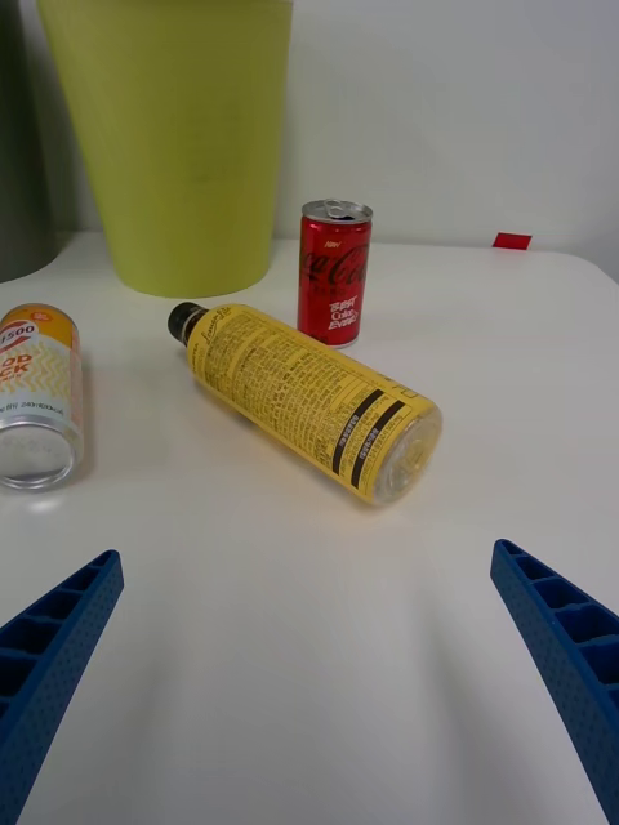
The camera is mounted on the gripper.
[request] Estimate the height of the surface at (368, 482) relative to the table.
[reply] 3.3 centimeters
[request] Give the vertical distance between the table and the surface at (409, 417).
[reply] 6.3 centimeters
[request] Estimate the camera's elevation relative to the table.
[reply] 21.5 centimeters
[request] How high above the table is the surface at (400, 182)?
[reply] 6.8 centimeters
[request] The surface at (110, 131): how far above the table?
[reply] 13.8 centimeters
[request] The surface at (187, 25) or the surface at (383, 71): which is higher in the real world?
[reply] the surface at (187, 25)
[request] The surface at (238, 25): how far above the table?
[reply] 20.8 centimeters
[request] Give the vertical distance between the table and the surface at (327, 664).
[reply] 0.0 centimeters
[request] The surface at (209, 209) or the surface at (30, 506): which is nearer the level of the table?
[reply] the surface at (30, 506)
